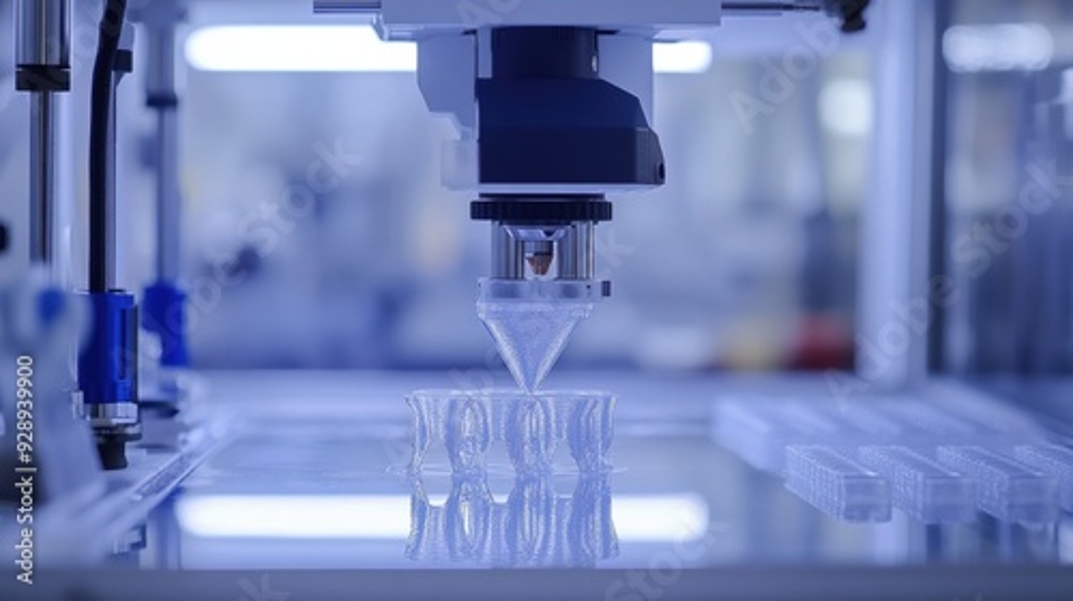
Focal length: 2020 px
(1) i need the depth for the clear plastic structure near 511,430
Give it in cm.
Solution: Roughly 63.1 centimeters
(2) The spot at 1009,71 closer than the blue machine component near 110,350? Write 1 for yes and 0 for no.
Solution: 0
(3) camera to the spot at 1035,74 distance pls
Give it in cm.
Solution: Roughly 79.1 centimeters
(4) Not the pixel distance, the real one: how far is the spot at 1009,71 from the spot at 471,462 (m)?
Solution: Roughly 0.312 meters
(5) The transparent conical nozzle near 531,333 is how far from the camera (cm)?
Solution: Roughly 62.0 centimeters
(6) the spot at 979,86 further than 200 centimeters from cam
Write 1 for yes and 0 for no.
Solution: 0
